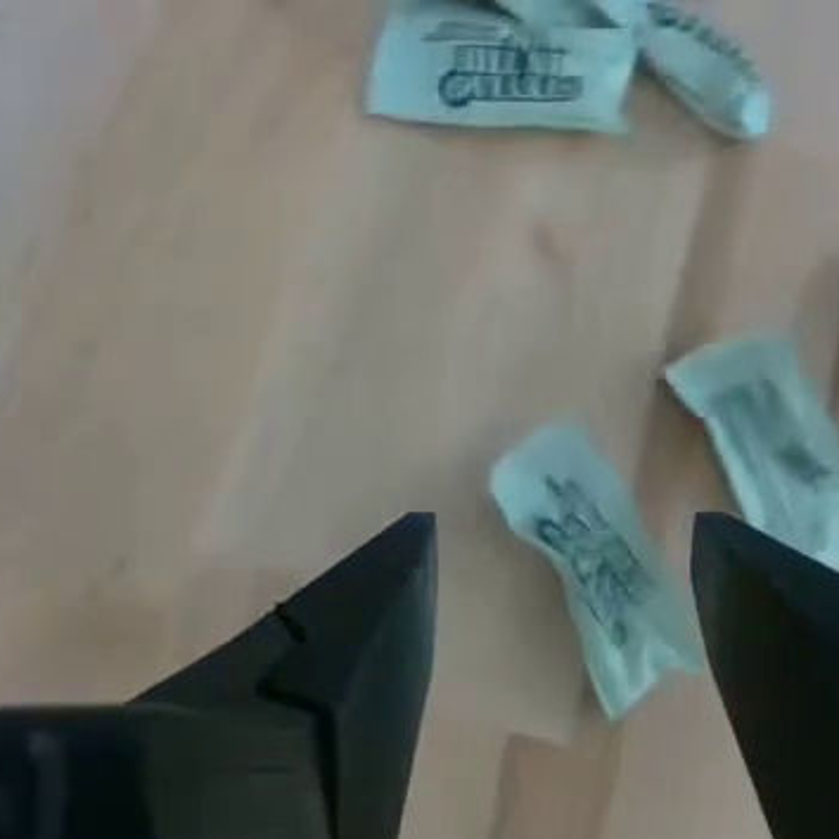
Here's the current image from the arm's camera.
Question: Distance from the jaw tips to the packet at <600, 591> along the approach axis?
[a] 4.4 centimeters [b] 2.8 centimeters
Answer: [a] 4.4 centimeters

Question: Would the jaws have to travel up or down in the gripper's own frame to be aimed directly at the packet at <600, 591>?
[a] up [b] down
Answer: [b] down

